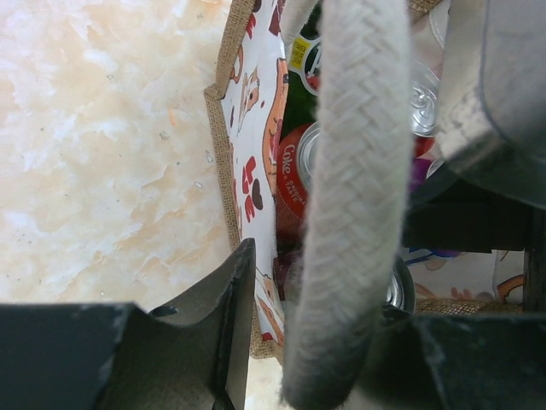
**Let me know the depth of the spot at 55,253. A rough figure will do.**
Approx. 9 inches

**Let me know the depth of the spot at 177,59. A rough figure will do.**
Approx. 11 inches

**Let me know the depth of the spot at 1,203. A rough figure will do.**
Approx. 9 inches

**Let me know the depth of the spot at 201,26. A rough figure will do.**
Approx. 12 inches

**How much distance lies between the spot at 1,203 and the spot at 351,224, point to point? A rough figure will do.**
Approx. 10 inches

